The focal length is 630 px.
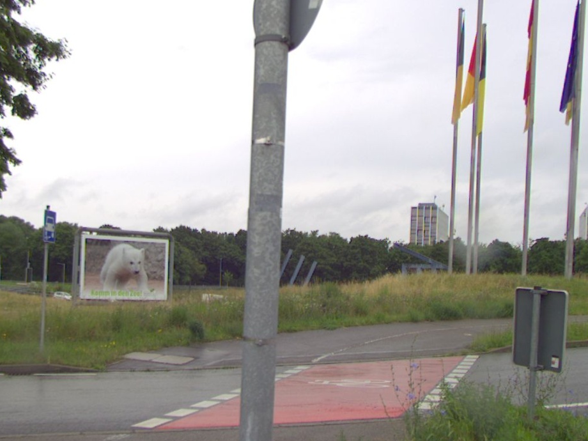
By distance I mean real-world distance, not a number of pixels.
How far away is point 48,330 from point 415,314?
11.9m

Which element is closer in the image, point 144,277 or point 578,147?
point 578,147

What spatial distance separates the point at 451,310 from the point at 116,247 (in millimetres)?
35168

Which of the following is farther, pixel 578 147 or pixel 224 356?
pixel 578 147

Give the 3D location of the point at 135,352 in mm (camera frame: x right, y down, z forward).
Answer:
(-3509, 2811, 13676)

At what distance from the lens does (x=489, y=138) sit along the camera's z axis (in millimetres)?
45327

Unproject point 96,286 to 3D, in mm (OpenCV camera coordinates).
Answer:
(-15948, 5088, 49866)

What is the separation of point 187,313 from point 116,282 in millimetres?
35463

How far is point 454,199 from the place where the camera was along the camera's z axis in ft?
155

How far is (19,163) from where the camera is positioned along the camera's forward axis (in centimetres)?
1806

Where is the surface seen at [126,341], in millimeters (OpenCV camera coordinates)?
(-3903, 2699, 14319)

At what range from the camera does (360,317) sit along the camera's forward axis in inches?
815

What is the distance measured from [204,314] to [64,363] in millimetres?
7106

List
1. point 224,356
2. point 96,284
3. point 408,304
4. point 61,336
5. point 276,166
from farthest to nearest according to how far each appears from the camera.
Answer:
point 96,284
point 408,304
point 61,336
point 224,356
point 276,166

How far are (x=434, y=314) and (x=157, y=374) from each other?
12661 millimetres

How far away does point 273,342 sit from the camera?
1570cm

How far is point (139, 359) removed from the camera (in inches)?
504

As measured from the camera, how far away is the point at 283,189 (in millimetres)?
3351

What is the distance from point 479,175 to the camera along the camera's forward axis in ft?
164

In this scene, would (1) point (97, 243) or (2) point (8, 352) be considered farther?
(1) point (97, 243)

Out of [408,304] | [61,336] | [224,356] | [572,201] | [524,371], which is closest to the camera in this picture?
[524,371]

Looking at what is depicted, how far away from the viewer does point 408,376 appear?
35.8ft

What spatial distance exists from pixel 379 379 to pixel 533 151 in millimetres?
43262
